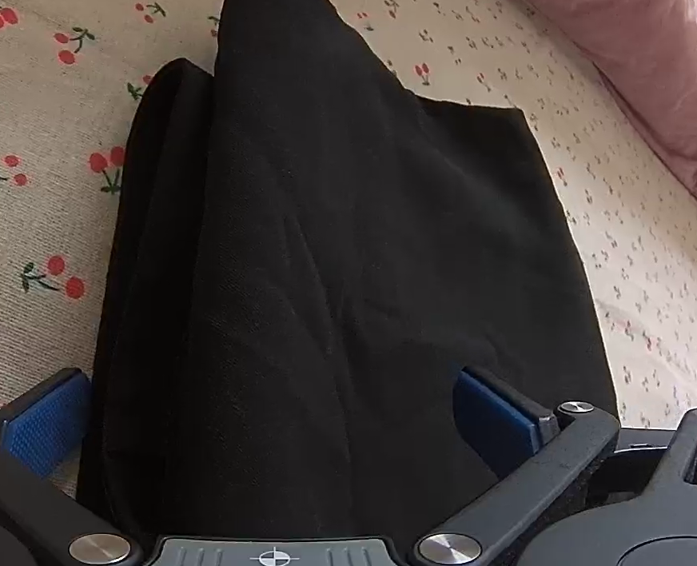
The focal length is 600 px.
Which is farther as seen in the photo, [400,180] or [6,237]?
[400,180]

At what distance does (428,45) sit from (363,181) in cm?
19.6

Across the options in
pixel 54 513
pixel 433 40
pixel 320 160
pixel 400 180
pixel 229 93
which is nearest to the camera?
pixel 54 513

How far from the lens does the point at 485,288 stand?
241 mm

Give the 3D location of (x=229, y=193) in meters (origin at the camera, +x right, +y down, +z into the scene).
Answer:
(-0.028, -0.021, 0.139)

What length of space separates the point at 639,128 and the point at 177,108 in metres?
0.743

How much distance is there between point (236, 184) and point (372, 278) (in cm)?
6.4

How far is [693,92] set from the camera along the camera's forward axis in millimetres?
684

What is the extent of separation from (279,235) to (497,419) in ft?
0.221

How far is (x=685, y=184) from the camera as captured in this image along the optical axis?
0.847 m

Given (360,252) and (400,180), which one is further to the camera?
(400,180)

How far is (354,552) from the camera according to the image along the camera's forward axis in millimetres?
61

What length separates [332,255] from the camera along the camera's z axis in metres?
0.174

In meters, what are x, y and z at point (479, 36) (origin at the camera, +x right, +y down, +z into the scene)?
(0.103, -0.183, 0.419)

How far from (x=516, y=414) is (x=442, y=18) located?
1.123 feet

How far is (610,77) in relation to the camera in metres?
0.660

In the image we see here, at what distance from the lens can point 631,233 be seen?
19.97 inches

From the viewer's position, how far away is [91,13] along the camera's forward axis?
178 millimetres

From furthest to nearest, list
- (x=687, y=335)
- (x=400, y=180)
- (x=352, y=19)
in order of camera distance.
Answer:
(x=687, y=335)
(x=352, y=19)
(x=400, y=180)

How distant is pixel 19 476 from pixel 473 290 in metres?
0.191

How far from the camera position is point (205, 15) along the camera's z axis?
218 mm

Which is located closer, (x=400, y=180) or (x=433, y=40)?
(x=400, y=180)

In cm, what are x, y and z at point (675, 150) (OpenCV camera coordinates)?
(50.6, -18.8, 80.4)
